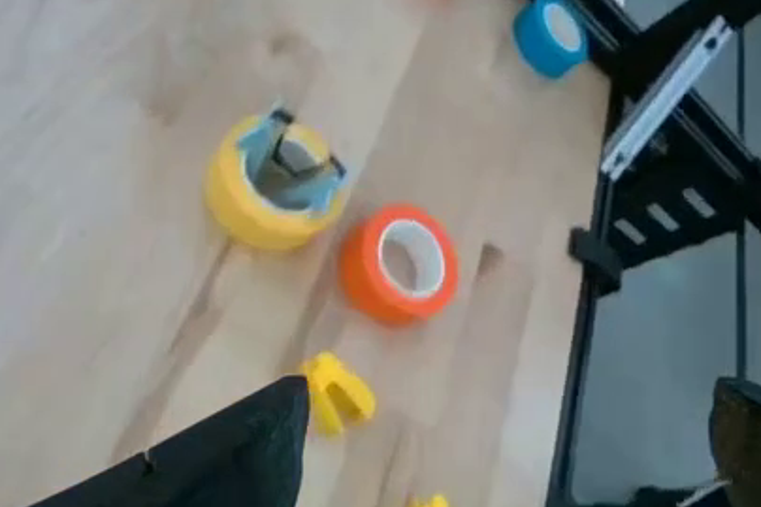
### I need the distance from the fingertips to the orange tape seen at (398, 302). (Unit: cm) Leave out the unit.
20.4

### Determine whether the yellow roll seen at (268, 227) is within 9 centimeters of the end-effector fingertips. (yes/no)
no

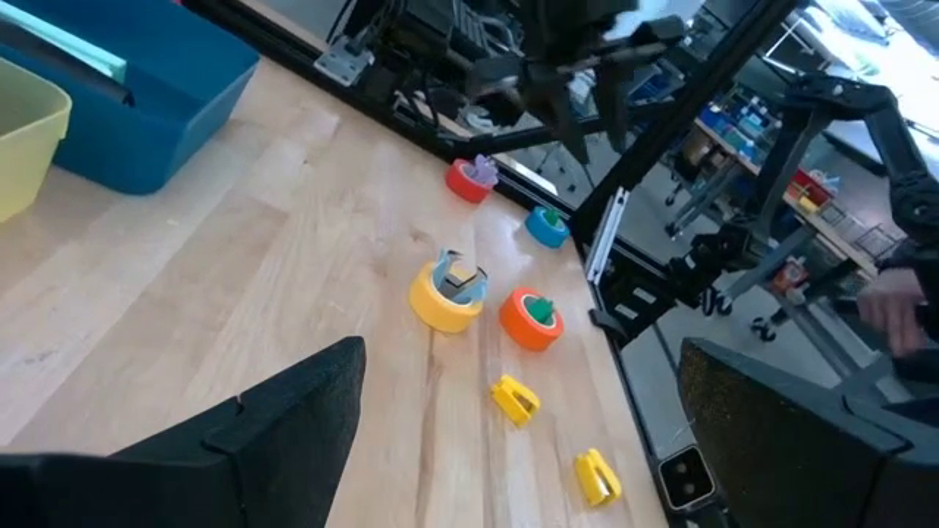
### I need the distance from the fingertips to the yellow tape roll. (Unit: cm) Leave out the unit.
28.6

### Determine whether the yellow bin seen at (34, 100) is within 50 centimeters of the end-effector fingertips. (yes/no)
yes

